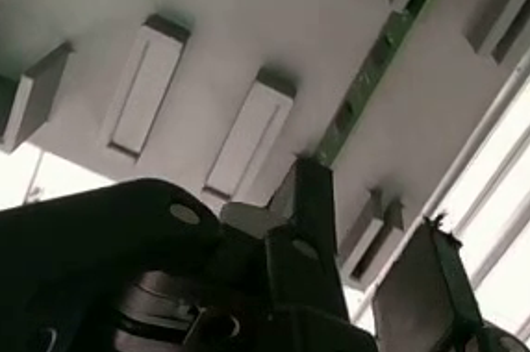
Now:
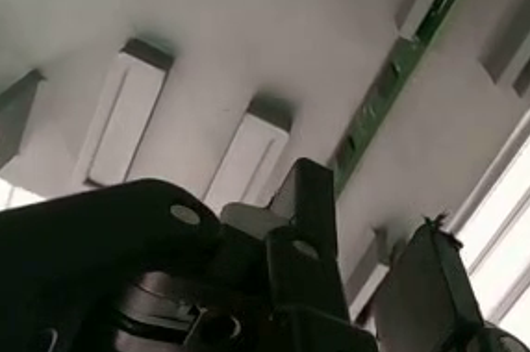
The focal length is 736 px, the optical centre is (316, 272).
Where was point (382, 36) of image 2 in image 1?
[376, 10]
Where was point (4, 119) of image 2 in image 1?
[39, 86]
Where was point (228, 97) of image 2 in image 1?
[239, 68]
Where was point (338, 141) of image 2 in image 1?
[337, 107]
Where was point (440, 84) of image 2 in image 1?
[428, 55]
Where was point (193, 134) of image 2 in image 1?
[207, 101]
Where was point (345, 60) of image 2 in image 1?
[343, 33]
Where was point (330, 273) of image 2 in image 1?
on the gripper
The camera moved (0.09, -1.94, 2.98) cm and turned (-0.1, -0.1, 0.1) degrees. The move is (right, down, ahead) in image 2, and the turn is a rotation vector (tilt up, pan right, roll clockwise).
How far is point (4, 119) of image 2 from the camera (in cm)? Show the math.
Same point in image 1: (39, 86)
Lens distortion: small
Corrected for the turn = (39, 86) rotated by (0.1, 0.1, -0.1) degrees = (40, 85)
Parallax in x = 40 − 4 = 36 px
Pixels from centre = 40 − 316 = -276 px
Depth = (focal length × move right − pixels from centre × move ahead) ÷ parallax = (736 × 0.09 − (-276) × 2.98) ÷ 36 = (66.24 − (-822.48)) ÷ 36 = 888.72 ÷ 36 = 24.7 cm
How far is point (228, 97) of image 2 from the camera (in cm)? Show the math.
Same point in image 1: (239, 68)
Lens distortion: small
Corrected for the turn = (239, 68) rotated by (0.1, 0.1, -0.1) degrees = (240, 67)
Parallax in y = 67 − 97 = -30 px
Pixels from centre = 67 − 272 = -205 px
Depth = (focal length × move down − pixels from centre × move ahead) ÷ parallax = (736 × (-1.94) − (-205) × 2.98) ÷ (-30) = (-1427.84 − (-610.9)) ÷ (-30) = -816.94 ÷ (-30) = 27.2 cm
